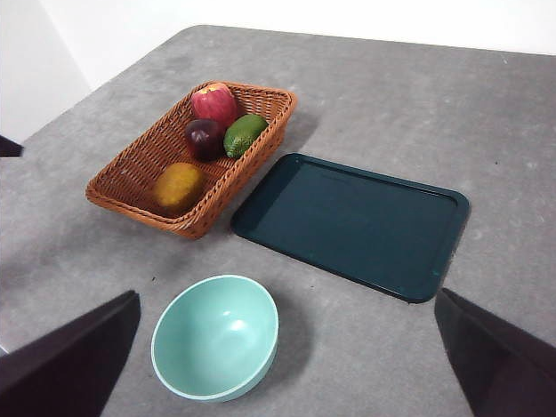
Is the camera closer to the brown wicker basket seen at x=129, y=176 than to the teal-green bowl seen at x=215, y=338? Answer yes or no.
no
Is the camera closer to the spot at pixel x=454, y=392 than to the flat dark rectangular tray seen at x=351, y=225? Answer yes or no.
yes
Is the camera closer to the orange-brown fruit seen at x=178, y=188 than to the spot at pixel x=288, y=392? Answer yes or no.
no
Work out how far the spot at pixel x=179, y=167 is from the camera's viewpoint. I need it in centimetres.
54.1 centimetres
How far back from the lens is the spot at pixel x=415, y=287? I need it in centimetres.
41.4 centimetres
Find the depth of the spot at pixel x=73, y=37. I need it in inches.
52.2 inches
